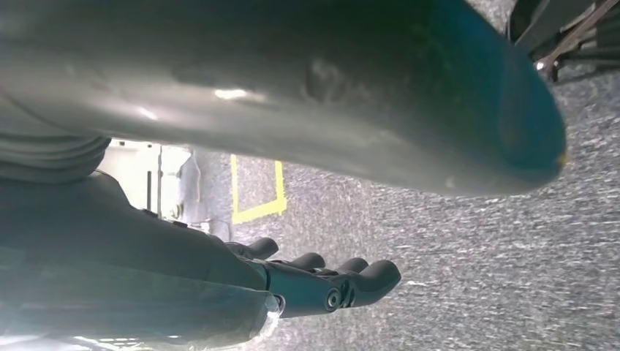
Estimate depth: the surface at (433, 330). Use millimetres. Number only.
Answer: 442
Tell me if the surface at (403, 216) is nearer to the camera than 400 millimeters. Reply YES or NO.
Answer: NO.
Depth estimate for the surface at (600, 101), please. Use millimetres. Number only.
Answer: 306
